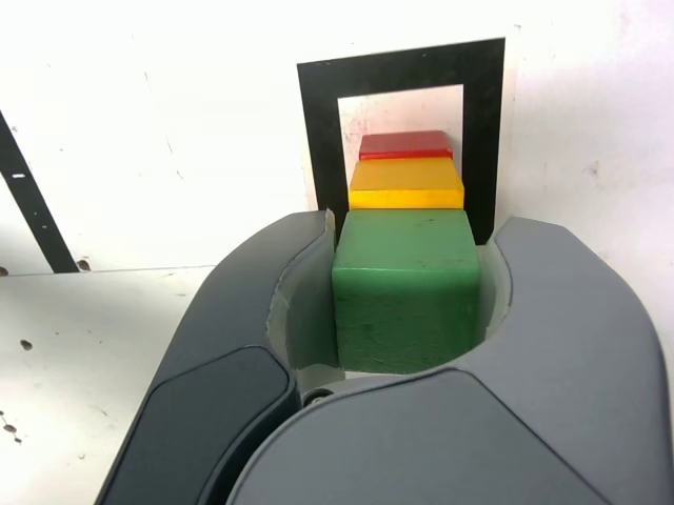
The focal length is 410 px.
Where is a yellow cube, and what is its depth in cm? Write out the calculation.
Location: (411, 183)
Opposite edges: (351, 183), (461, 183)
Apparent span = 461 - 351 = 110 px
Real span: about 3.9 cm
Distance from the camera = focal length * real span / apparent span = 410 * 3.9 / 110 = 14.5 cm
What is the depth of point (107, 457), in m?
0.376
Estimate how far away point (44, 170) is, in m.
0.242
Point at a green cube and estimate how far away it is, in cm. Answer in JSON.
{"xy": [417, 326], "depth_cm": 11.3}
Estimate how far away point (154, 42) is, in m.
0.202
